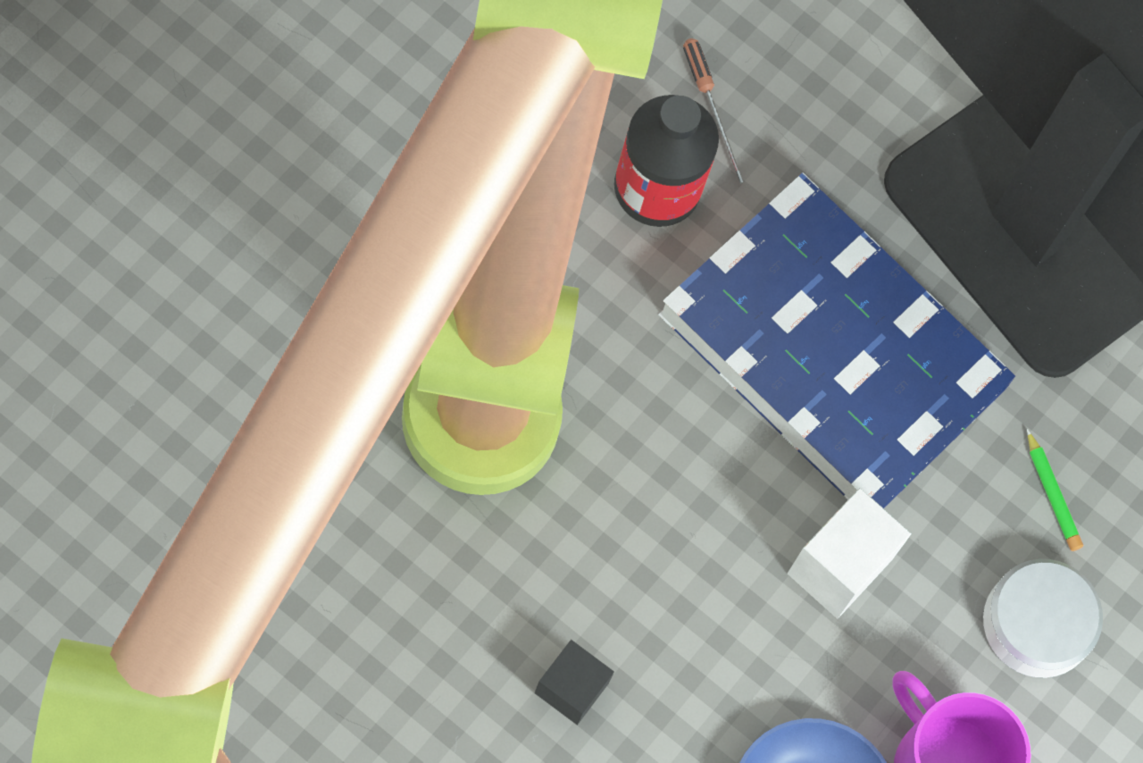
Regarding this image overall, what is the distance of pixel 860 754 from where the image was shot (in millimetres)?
2246

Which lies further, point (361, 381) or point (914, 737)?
point (914, 737)

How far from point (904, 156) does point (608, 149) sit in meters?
0.234

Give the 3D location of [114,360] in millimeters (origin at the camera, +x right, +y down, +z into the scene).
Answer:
(-345, -16, 2306)

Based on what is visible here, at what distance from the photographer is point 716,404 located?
92.15 inches

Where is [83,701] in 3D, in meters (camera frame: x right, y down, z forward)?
(-0.271, 0.178, 1.697)

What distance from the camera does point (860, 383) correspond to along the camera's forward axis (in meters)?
2.323

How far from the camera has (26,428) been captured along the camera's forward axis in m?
2.282

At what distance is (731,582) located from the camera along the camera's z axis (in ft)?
7.535

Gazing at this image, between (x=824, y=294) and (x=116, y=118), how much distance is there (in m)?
0.565

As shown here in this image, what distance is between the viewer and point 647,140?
7.492ft

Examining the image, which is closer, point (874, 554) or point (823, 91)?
point (874, 554)

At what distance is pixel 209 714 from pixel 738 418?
28.91 inches

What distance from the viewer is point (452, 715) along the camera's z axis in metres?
2.244

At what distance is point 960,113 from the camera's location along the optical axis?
242.8 centimetres

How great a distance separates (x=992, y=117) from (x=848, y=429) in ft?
0.986

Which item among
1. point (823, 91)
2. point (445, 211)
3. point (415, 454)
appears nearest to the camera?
point (445, 211)
